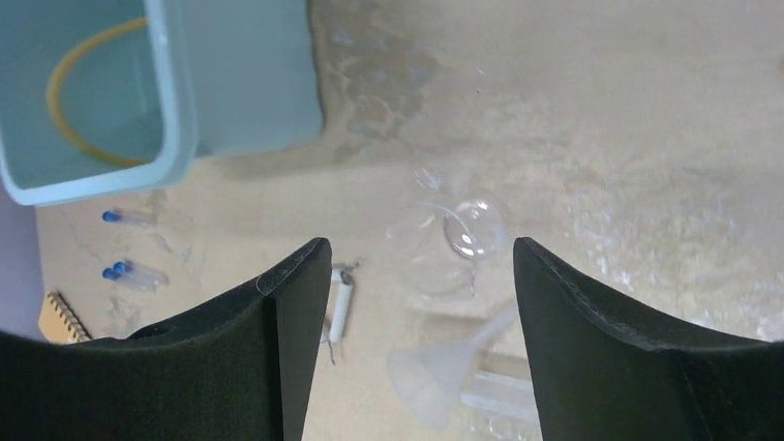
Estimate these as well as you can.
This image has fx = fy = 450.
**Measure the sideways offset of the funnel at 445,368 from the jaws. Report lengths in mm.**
right 16 mm

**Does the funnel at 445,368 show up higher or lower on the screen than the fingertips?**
lower

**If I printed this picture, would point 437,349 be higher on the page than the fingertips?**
no

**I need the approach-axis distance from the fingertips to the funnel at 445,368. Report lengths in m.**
approx. 0.032 m

